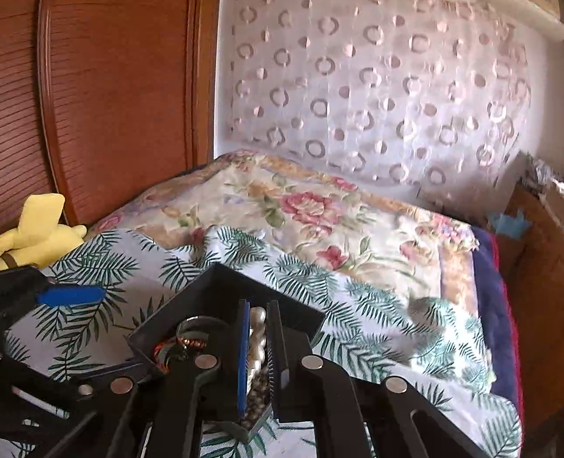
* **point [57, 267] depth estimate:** 12 inches.
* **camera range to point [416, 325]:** 23 inches.
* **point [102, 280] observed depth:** 12 inches.
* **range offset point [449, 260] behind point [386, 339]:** 13 inches.
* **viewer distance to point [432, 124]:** 62 inches.
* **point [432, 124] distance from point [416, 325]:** 60 inches.
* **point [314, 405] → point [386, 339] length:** 23 inches.
